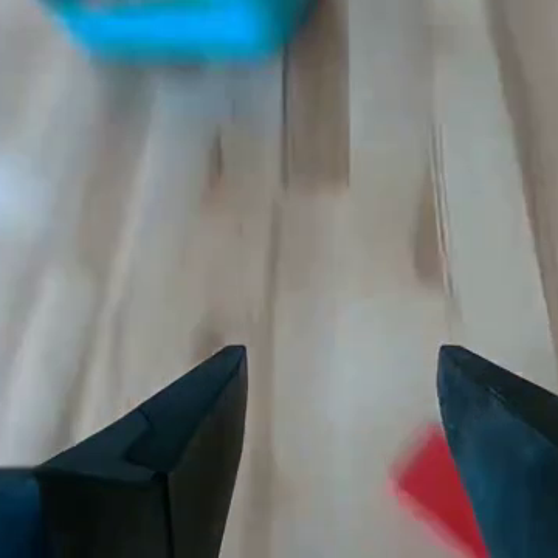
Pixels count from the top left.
Prompt: What do the fingertips have to move, sideways, up/down and forward/back, to reach the small teal block at (163,30) (cm)?
Response: For the jaws to reach the small teal block at (163,30), they need to travel 10.2 centimeters to the left, 9.9 centimeters up and 26.7 centimeters forward.

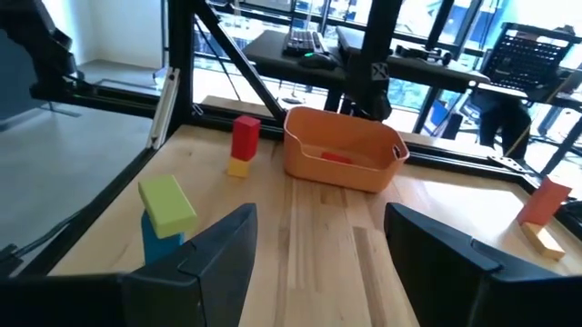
Prompt: What do the fingertips have to move, sideways, up/down and forward/back, to reach the blue block at (158,248) (cm)?
Response: For the jaws to reach the blue block at (158,248), they need to travel 12.9 centimeters to the left, 10.0 centimeters down and 11.4 centimeters forward.

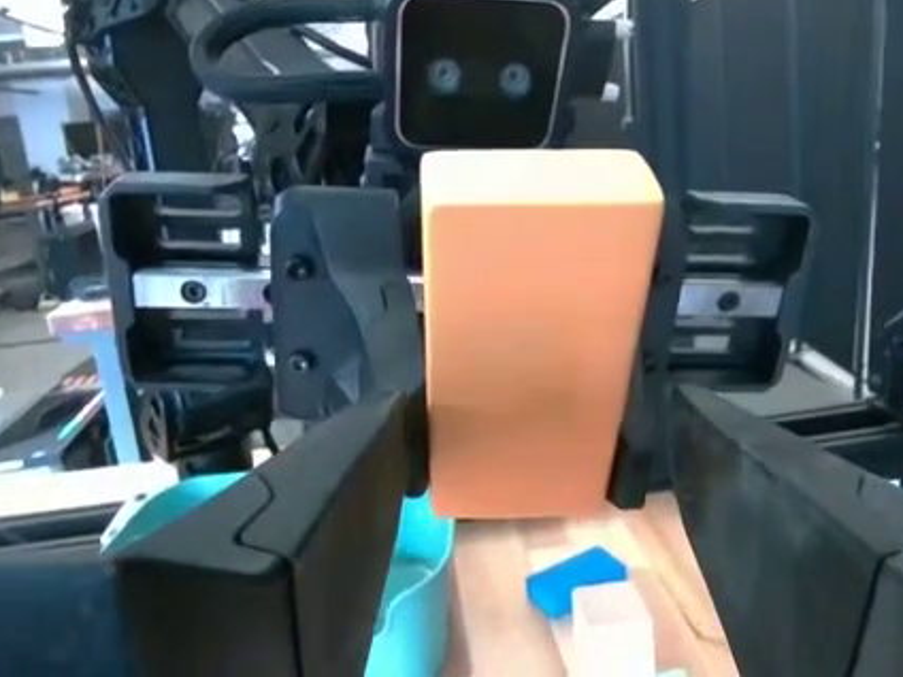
Prompt: What do the fingertips have to move, sideways, up/down and forward/back, to reach the teal tray at (405,641) (cm)?
Response: For the jaws to reach the teal tray at (405,641), they need to travel 4.9 centimeters to the left, 23.0 centimeters down and 17.5 centimeters forward.

